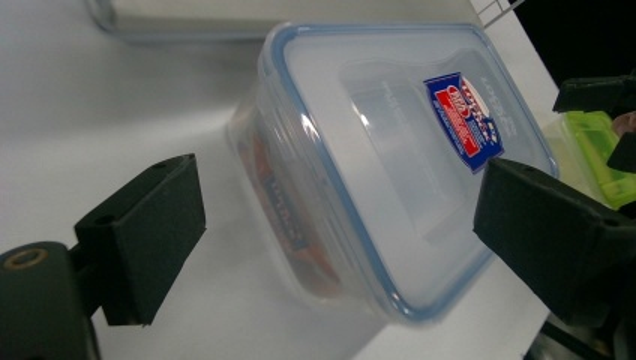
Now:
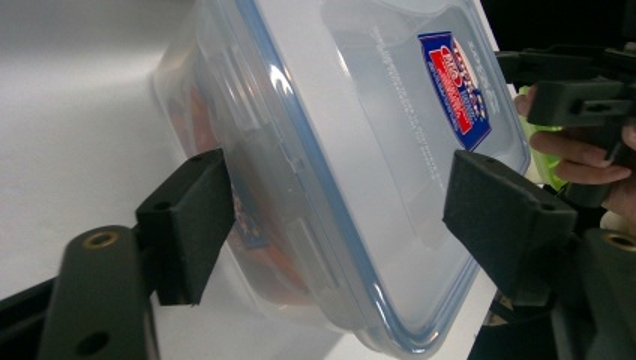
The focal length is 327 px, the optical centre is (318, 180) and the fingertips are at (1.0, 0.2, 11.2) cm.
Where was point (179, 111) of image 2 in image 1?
[245, 150]
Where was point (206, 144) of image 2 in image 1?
[263, 172]
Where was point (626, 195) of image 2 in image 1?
out of view
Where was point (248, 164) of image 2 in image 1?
[291, 184]
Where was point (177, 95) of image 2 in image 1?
[244, 139]
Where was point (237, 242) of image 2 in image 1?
[287, 245]
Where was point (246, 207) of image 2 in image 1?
[293, 217]
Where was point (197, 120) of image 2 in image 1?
[258, 156]
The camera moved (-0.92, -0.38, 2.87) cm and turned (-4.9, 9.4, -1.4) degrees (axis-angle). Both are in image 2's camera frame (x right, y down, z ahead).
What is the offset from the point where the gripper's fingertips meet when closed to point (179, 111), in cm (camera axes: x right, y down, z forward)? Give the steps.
In image 1: (245, 150)
Lens distortion: small
Without the rotation = (245, 150) rotated by (4.9, -9.4, 1.4) degrees = (186, 117)
Disparity in x = 186 - 179 = 7 px, too small to triangulate
Depth ≈ 11.8 cm
Right of the camera = (x - centre x) × depth / focal length = (179 - 318) × 11.8 / 327 = -5.0 cm
Down from the camera = (y - centre y) × depth / focal length = (111 - 180) × 11.8 / 327 = -2.5 cm
Offset = (right, down, depth) - fingertips = (-5.0, -2.5, 11.8) - (1.0, 0.2, 11.2) = (-6.0, -2.7, 0.6) cm
If I closed now, would that point be between the fingertips? no
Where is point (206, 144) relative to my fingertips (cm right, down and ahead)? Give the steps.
In image 1: (263, 172)
Lens distortion: small
Without the rotation = (263, 172) rotated by (4.9, -9.4, 1.4) degrees = (206, 141)
Disparity in y = 141 - 144 = -3 px, too small to triangulate
Depth ≈ 9.8 cm
Right of the camera = (x - centre x) × depth / focal length = (206 - 318) × 9.8 / 327 = -3.4 cm
Down from the camera = (y - centre y) × depth / focal length = (144 - 180) × 9.8 / 327 = -1.1 cm
Offset = (right, down, depth) - fingertips = (-3.4, -1.1, 9.8) - (1.0, 0.2, 11.2) = (-4.4, -1.3, -1.4) cm
If I closed now, would that point be between the fingertips? maybe
